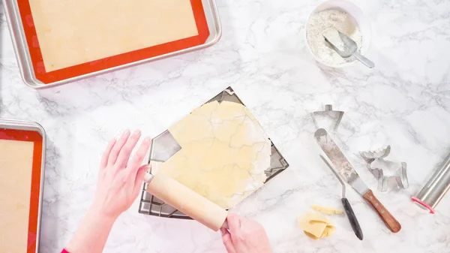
How wide must the gripper open to fit around the wooden rolling pin seen at (187,200) in m? Use a full sentence. Answer: To grasp the wooden rolling pin seen at (187,200), the gripper must open about 0.05 m.
Determine whether the rolled sugar cookie dough seen at (220,152) is wider than 0.3 m. Answer: No.
The metal scoop — how long is it in m? Use a full sentence. Answer: The real-world length of the metal scoop comes to approximately 0.13 m.
